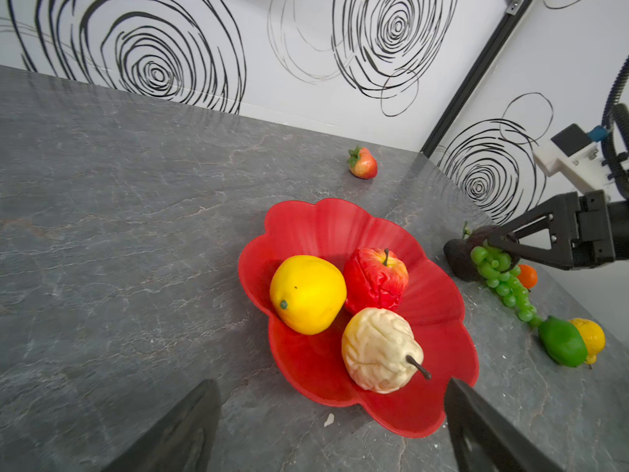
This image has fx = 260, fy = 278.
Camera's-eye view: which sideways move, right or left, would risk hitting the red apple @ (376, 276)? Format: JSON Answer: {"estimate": "right"}
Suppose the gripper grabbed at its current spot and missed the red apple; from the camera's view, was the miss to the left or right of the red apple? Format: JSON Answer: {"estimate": "left"}
